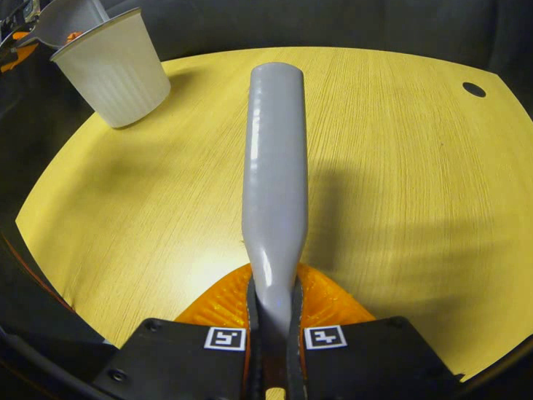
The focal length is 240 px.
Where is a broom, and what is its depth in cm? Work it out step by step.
Location: (275, 164)
Endpoints: (242, 201), (307, 201)
Span in the image = 307 - 242 = 65 px
Physical span ~ 3.1 cm
Distance from the camera = focal length * physical span / span in the image = 240 * 3.1 / 65 = 11.4 cm
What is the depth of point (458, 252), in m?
0.139
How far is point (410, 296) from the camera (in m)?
0.133
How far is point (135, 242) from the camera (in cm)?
20.5
